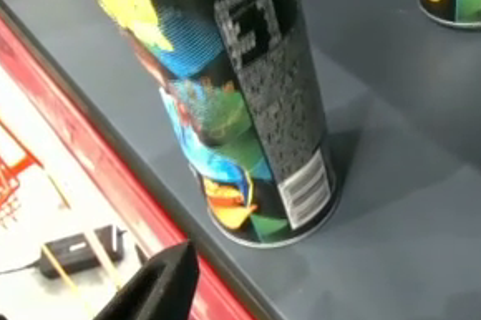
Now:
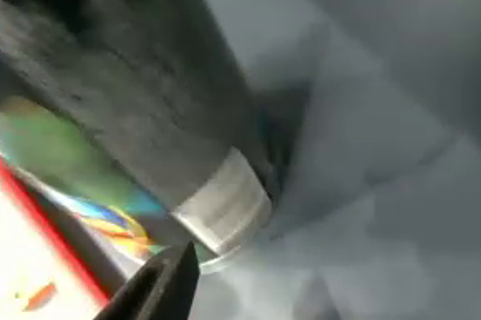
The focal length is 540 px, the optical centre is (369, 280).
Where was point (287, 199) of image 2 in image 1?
[341, 203]
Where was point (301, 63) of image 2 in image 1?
[352, 120]
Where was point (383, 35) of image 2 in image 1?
[410, 102]
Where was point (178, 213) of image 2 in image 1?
[281, 187]
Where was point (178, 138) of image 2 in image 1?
[291, 128]
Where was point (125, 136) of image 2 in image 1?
[266, 119]
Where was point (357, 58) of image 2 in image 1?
[392, 116]
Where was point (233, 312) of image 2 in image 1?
[305, 276]
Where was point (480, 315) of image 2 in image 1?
[480, 277]
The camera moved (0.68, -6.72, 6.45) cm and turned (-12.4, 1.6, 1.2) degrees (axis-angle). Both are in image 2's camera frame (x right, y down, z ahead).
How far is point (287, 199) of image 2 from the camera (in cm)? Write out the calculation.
In image 1: (341, 203)
Lens distortion: small
With the camera's turn undone = (341, 203) rotated by (12.4, -1.6, -1.2) degrees = (321, 78)
Parallax in y = 78 - 199 = -121 px
Pixels from centre = 78 - 280 = -202 px
Depth = (focal length * move down - pixels from centre * move ahead) / parallax = (540 * (-6.72) - (-202) * 6.45) / (-121) = (-3628.8 - (-1302.9)) / (-121) = -2325.9 / (-121) = 19.2 cm
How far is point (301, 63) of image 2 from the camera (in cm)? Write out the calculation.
In image 1: (352, 120)
Lens distortion: small
With the camera's turn undone = (352, 120) rotated by (12.4, -1.6, -1.2) degrees = (330, -18)
Parallax in y = -18 - 63 = -81 px
Pixels from centre = -18 - 280 = -298 px
Depth = (focal length * move down - pixels from centre * move ahead) / parallax = (540 * (-6.72) - (-298) * 6.45) / (-81) = (-3628.8 - (-1922.1)) / (-81) = -1706.7 / (-81) = 21.1 cm
